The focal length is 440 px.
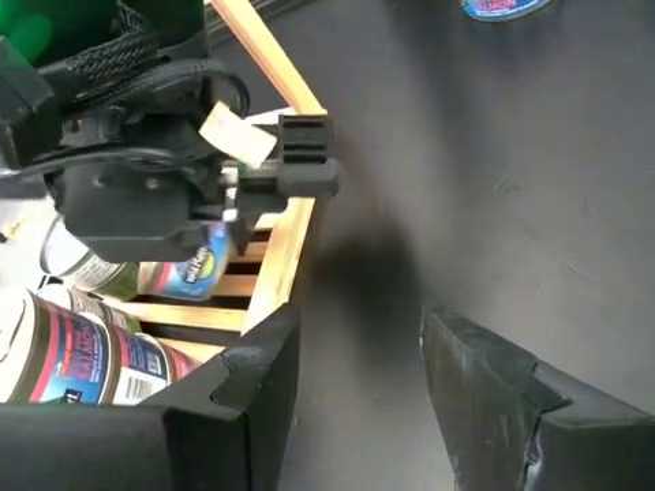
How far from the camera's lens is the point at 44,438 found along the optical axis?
0.123 feet

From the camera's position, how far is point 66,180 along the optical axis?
0.591ft

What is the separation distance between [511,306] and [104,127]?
206 mm

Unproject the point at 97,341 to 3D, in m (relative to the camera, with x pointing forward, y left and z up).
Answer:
(0.219, 0.116, -0.048)

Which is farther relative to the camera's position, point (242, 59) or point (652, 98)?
point (242, 59)

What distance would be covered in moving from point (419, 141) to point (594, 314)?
0.520 ft

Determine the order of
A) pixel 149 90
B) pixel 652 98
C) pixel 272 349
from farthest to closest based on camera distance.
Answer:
pixel 652 98
pixel 149 90
pixel 272 349

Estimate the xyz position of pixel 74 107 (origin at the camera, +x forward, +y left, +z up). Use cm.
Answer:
(15.0, 8.7, 4.8)

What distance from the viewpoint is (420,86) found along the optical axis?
1.097 feet

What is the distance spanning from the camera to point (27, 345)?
7.49 inches

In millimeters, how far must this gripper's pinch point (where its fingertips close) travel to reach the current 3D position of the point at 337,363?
157

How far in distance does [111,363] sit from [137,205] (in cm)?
9.2

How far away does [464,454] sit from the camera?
0.082 meters

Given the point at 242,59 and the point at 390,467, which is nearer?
the point at 390,467

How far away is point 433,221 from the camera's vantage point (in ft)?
0.895

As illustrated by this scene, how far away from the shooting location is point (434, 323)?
0.100m

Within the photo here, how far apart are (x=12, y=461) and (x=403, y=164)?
0.949 feet

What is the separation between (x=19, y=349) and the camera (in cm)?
19.2

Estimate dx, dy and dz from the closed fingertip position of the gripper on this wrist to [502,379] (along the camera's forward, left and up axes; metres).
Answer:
(-0.043, -0.018, 0.000)

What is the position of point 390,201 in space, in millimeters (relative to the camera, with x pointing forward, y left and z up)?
(296, -42, 29)

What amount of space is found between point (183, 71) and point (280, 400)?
144 mm

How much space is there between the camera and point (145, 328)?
0.351 meters

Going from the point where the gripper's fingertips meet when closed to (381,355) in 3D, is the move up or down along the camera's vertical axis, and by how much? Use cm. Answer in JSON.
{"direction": "down", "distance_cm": 4.2}

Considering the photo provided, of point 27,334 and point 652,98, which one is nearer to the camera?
point 27,334

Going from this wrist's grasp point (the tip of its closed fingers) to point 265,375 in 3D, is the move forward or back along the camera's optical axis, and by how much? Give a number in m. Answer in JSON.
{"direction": "back", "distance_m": 0.035}

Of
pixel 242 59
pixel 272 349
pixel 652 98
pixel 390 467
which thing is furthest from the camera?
pixel 242 59

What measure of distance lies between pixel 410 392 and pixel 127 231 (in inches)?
6.24
